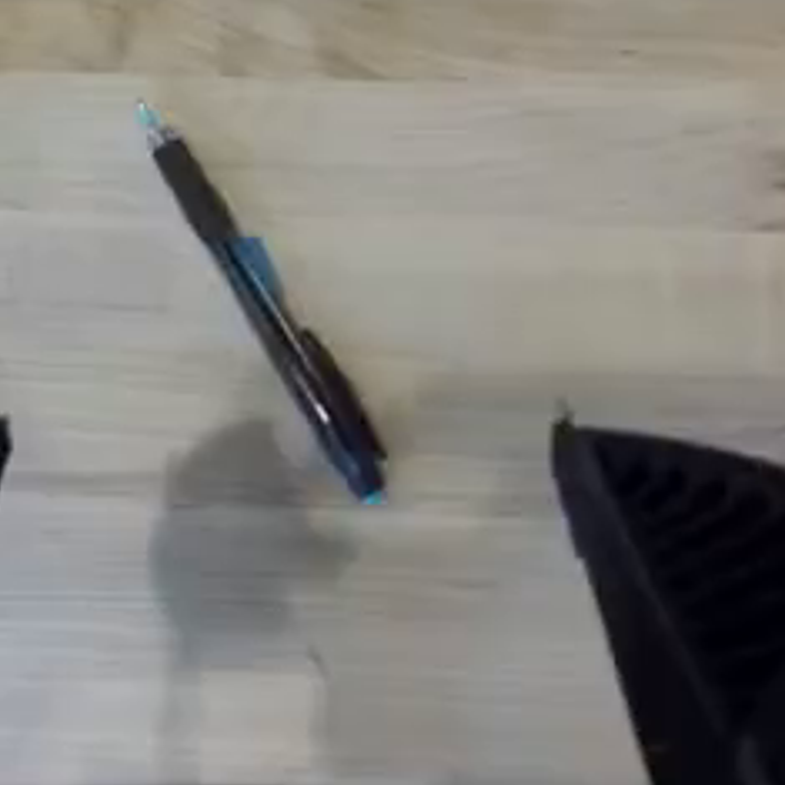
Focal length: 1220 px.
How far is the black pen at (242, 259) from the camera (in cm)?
38.9
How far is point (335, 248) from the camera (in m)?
0.388
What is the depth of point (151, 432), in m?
0.386
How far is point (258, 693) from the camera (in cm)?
37.6
